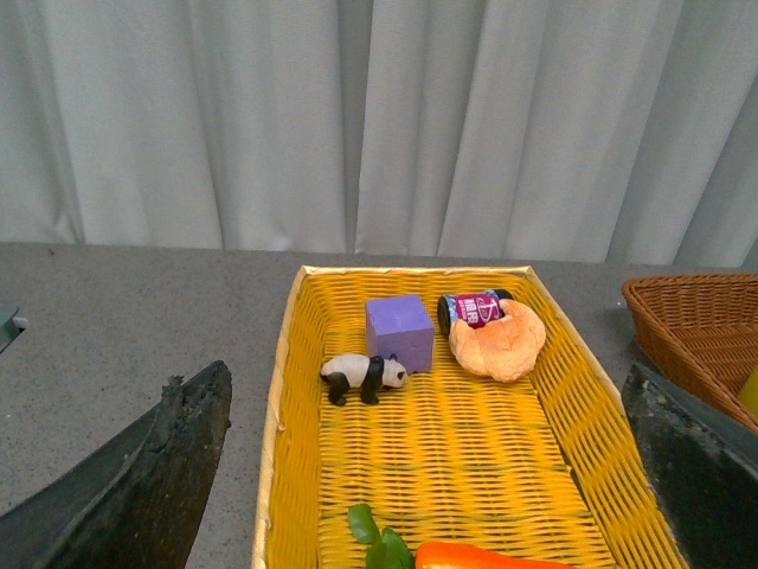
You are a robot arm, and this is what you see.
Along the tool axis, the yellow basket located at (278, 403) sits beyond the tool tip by 195 mm.
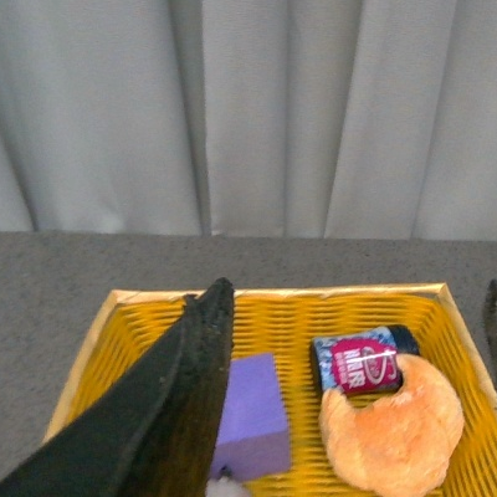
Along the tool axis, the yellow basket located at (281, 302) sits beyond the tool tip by 228 mm.
